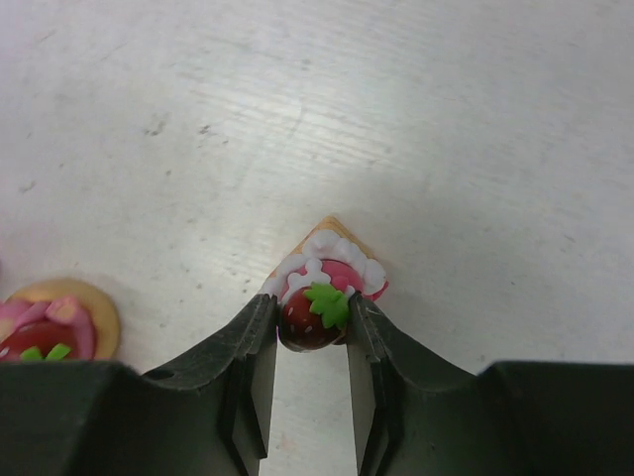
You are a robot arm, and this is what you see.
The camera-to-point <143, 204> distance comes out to 199 millimetres.
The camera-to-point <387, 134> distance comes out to 182 millimetres.
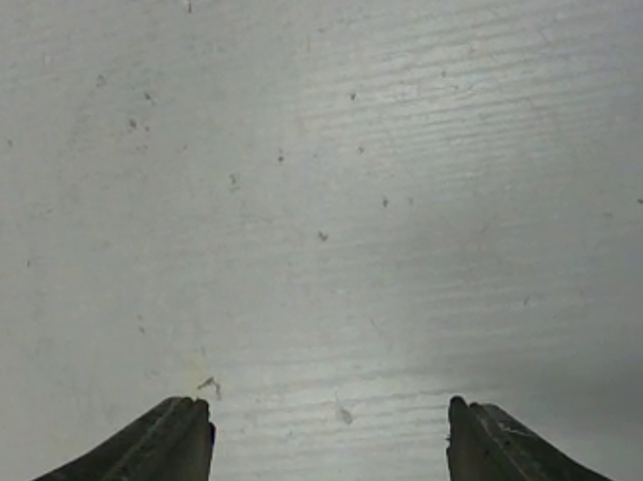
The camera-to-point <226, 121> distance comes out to 230 millimetres.
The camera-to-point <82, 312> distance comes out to 255 millimetres.
